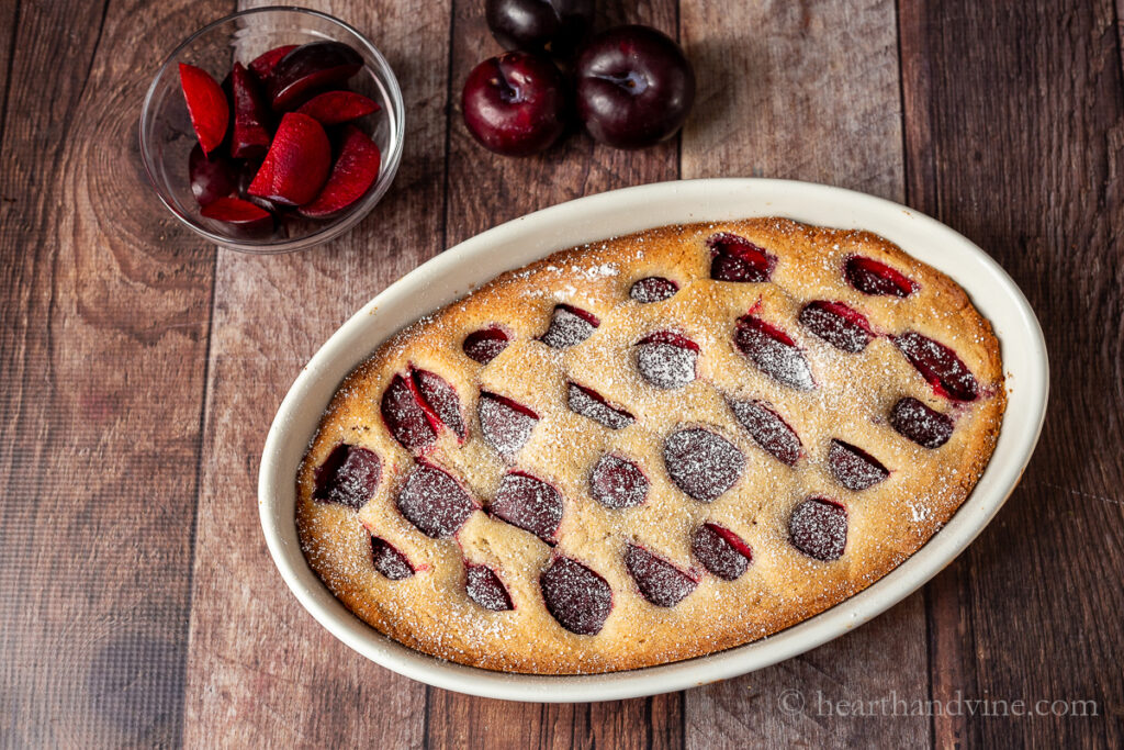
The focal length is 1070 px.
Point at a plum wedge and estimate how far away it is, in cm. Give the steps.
Position in the image: (248, 115)
Edges: (240, 63), (251, 157)
Apparent span = √((251 - 240)² + (157 - 63)²) = 95 px
Physical span ≈ 4.0 cm
Depth = focal length · physical span / apparent span = 1070 · 4.0 / 95 = 45.1 cm
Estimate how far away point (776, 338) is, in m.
0.427
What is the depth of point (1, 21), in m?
0.492
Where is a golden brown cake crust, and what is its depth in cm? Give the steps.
Position in the image: (656, 415)
Edges: (302, 545), (999, 359)
Apparent span = √((999 - 302)² + (545 - 359)²) = 721 px
Physical span ≈ 28.3 cm
Depth = focal length · physical span / apparent span = 1070 · 28.3 / 721 = 42.0 cm
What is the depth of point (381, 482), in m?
0.426
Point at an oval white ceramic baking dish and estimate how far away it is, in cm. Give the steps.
Position in the image: (611, 224)
Edges: (263, 488), (1038, 331)
Apparent span = √((1038 - 263)² + (488 - 331)²) = 791 px
Physical span ≈ 31.3 cm
Depth = focal length · physical span / apparent span = 1070 · 31.3 / 791 = 42.3 cm
